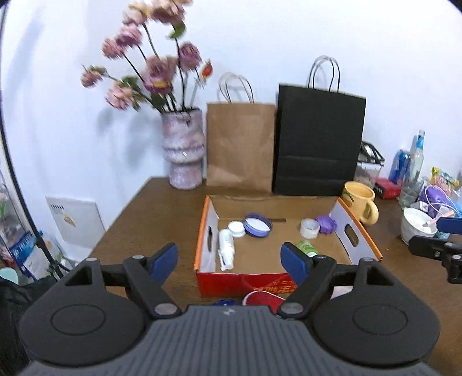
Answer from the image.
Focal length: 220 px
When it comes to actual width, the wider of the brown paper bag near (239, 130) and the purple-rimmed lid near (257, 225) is the brown paper bag.
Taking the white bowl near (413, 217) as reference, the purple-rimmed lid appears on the left side in the photo.
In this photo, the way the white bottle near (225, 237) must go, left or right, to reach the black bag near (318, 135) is right.
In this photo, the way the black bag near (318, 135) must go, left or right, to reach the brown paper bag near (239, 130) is left.
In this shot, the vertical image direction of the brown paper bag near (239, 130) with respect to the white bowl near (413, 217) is up.
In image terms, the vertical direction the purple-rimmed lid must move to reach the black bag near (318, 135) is up.
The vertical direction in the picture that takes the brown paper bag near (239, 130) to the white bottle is down.
